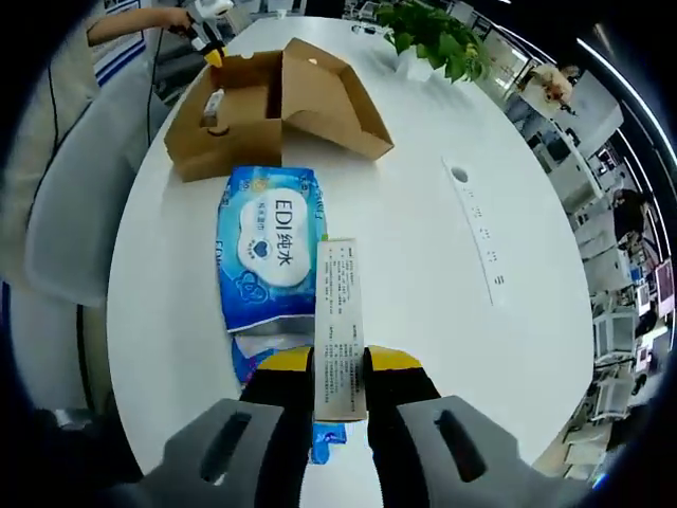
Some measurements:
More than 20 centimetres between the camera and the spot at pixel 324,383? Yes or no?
no
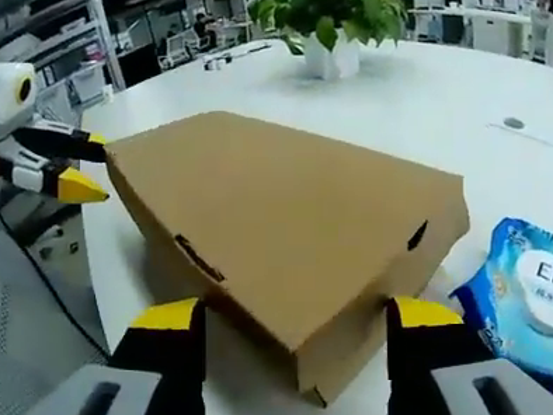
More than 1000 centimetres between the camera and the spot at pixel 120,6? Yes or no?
no
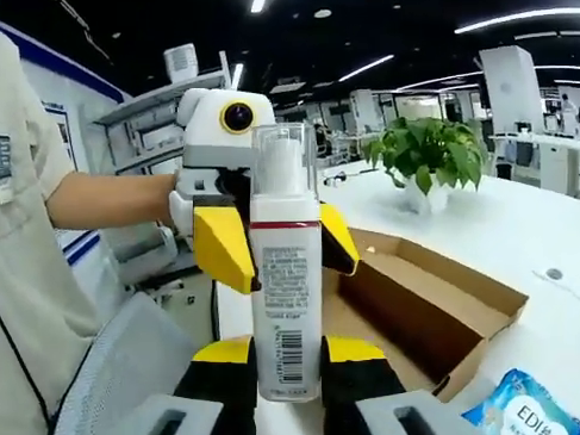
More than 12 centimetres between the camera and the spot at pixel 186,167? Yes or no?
yes
